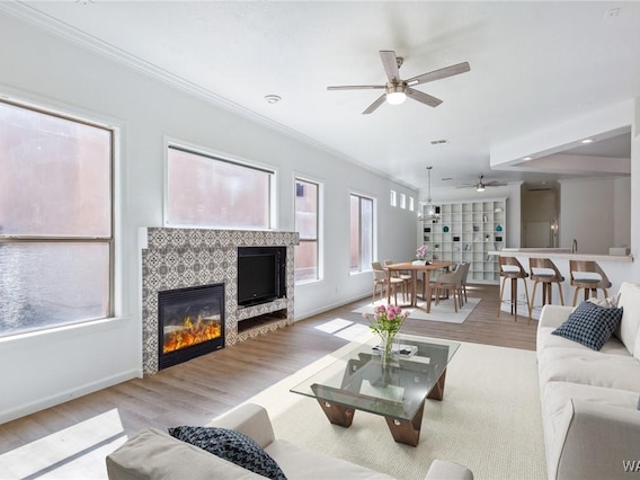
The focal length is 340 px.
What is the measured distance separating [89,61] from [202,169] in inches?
58.4

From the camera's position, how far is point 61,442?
230 cm

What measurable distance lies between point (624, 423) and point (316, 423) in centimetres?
181

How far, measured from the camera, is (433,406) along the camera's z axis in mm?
2705

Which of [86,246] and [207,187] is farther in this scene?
[207,187]

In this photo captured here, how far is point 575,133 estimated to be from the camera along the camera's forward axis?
479 cm

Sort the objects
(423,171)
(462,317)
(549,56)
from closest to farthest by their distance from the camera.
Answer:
(549,56)
(462,317)
(423,171)

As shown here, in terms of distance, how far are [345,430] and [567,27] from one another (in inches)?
137

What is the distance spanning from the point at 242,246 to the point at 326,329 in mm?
1747

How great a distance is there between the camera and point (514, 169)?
6.86m

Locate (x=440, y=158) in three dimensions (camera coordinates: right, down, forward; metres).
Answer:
(2.49, -1.69, 7.06)

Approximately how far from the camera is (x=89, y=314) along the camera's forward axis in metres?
3.15

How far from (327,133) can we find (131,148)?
118 inches

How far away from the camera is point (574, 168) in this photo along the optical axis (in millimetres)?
6641

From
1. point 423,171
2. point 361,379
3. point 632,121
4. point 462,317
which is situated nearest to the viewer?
point 361,379

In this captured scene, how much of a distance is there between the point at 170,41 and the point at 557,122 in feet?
16.6

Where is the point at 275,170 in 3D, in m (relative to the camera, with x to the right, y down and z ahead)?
(-0.67, -1.05, 5.20)

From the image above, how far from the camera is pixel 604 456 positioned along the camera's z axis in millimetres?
1334

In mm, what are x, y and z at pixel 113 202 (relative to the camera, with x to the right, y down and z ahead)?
(-1968, -359, 3296)

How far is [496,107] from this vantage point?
4321 millimetres

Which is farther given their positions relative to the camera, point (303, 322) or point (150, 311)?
point (303, 322)

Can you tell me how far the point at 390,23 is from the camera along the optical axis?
262cm
